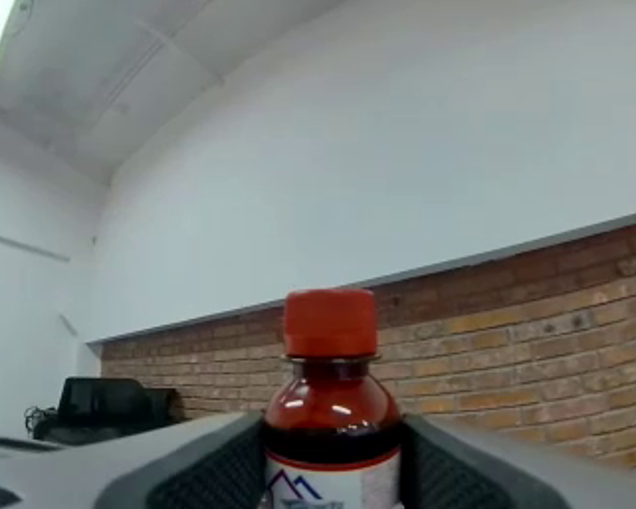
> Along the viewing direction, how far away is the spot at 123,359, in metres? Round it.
about 1.93 m
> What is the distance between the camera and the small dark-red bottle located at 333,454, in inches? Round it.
about 3 in
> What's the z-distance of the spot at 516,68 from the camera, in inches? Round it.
about 33 in
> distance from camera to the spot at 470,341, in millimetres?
about 817 mm
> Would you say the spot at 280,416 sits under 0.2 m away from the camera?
yes
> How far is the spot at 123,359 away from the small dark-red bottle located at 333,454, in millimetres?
about 2448 mm
